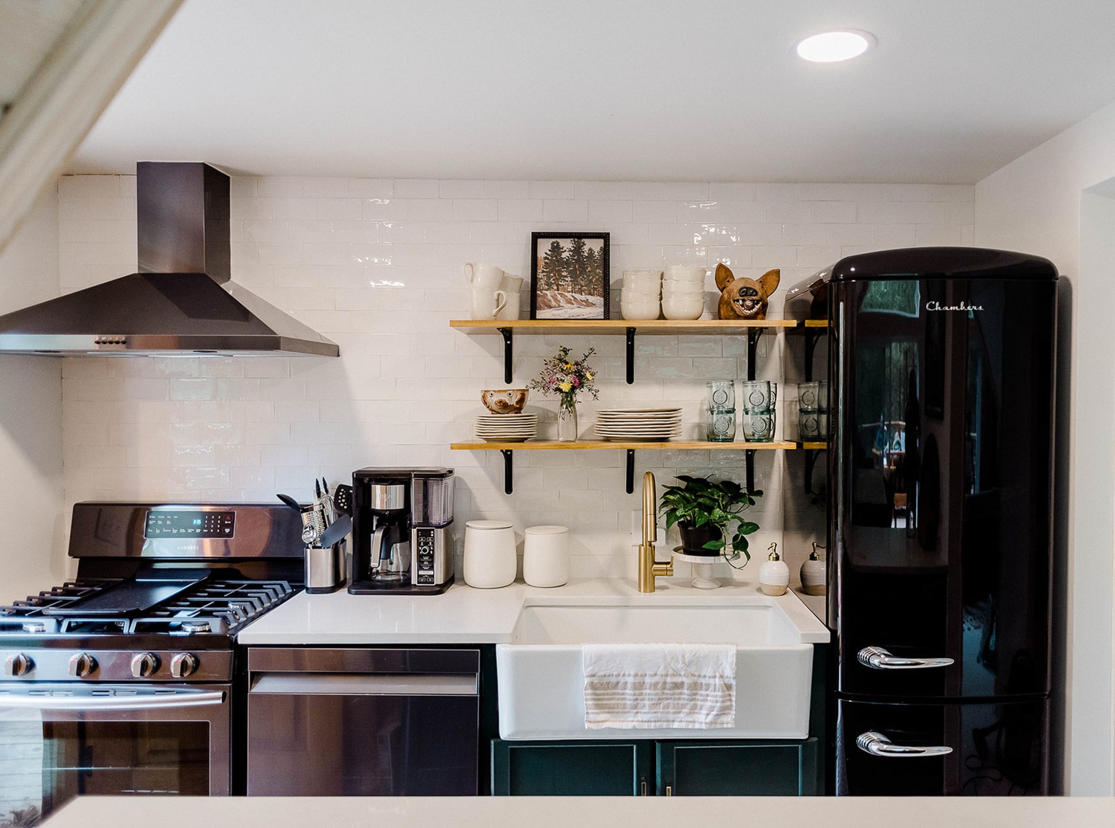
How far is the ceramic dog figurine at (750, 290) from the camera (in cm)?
252.7
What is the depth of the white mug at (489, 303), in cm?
251.8
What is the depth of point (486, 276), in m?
2.51
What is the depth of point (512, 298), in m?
2.60
